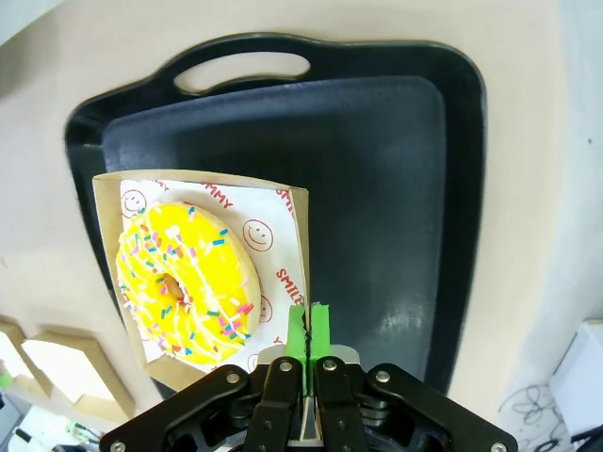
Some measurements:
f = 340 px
Depth of pixel 568,223 from the viewer? (Unit: inches)
~43 inches
is the cardboard box at 105,202 more distant from the lens than pixel 147,395
(yes/no)
No
how far is pixel 536,407 from the cardboard box at 105,202 in real life
(Unit: inches)
~92 inches
how far away is pixel 147,104 from the camera in this shot
(Unit: inches)
~8 inches
Checking: how far is pixel 64,356 from my camera right now? (Unit: inches)
~13 inches
For this photo, is pixel 536,407 or pixel 109,121 closer to the camera?
Pixel 109,121
